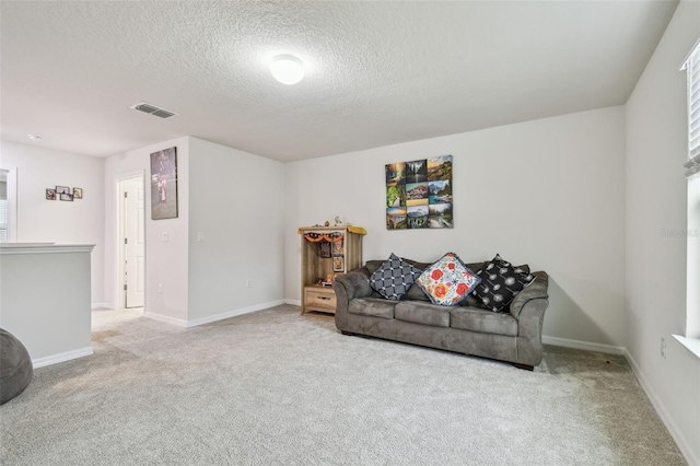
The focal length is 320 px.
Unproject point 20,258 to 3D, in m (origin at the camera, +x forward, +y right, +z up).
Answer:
(2.81, -2.87, -0.22)

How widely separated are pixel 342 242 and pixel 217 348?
220 cm

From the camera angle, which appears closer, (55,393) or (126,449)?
(126,449)

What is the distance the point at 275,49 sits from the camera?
7.28 feet

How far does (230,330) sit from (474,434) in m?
2.99

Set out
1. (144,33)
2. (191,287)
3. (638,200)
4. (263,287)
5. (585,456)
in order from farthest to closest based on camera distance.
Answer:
1. (263,287)
2. (191,287)
3. (638,200)
4. (144,33)
5. (585,456)

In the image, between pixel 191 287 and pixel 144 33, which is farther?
pixel 191 287

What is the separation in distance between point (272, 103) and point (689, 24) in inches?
114

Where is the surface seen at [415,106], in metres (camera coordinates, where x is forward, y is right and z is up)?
(3.21, 0.65, 1.25)

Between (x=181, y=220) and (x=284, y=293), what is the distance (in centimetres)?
212

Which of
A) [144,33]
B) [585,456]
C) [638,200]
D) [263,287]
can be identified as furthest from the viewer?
[263,287]

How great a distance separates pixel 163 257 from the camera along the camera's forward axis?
4.45 meters

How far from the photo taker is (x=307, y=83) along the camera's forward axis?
2.72m

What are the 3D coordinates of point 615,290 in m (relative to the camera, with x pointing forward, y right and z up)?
(3.19, 2.62, -0.57)

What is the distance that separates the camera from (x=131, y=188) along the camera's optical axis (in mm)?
5344

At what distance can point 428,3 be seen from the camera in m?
1.80

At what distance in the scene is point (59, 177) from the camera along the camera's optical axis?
16.1ft

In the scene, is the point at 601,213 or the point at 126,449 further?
the point at 601,213

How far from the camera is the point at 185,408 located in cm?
211

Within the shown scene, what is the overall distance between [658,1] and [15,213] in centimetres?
698

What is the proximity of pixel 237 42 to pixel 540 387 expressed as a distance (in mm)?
3254

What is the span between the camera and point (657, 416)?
2.01 m

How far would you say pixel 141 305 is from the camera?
5.38m
